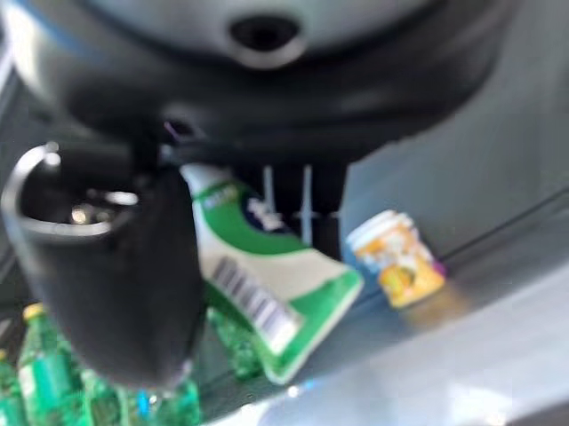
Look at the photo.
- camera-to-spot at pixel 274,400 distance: 12.5 cm
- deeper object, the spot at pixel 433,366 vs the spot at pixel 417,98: The spot at pixel 433,366
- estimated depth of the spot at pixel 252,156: 7.0 cm
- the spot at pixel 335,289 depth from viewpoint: 8.3 cm
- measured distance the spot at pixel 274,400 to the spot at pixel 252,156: 11.4 cm
